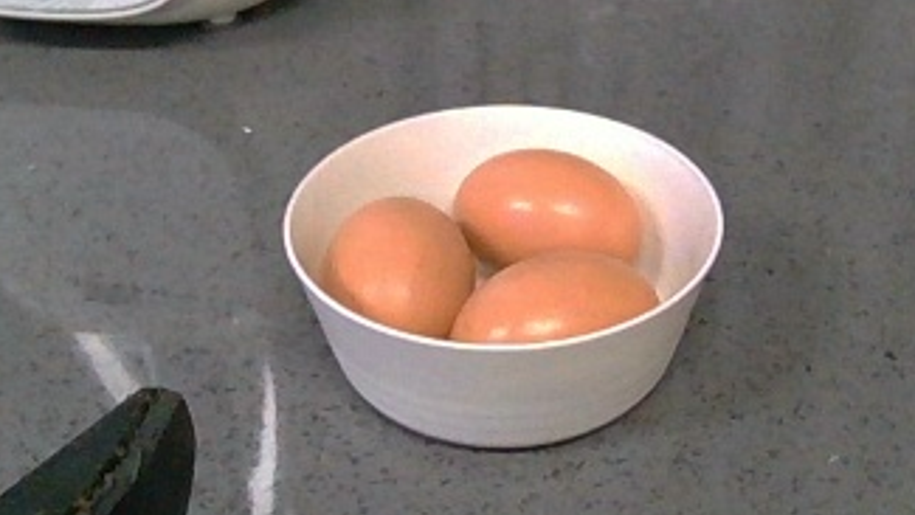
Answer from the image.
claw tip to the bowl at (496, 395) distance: 17.7 cm
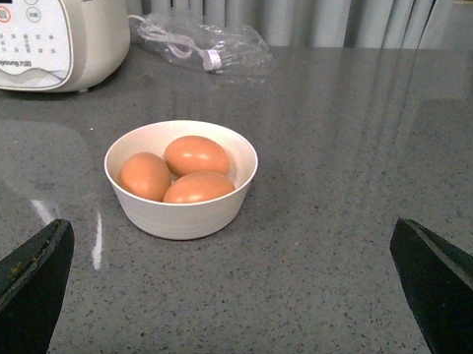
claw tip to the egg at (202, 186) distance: 18.2 cm
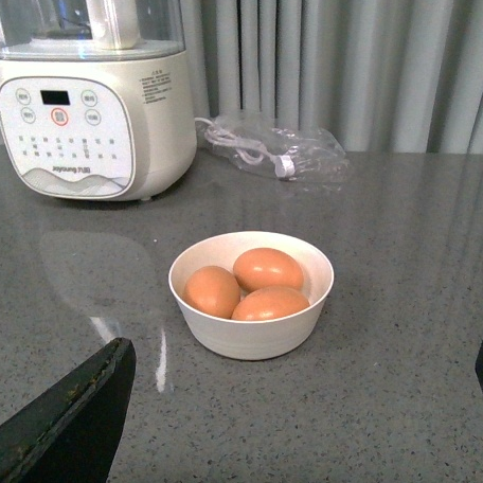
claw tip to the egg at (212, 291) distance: 20.5 cm
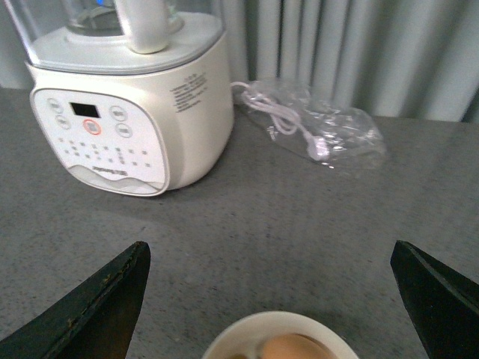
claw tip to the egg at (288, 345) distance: 14.7 cm
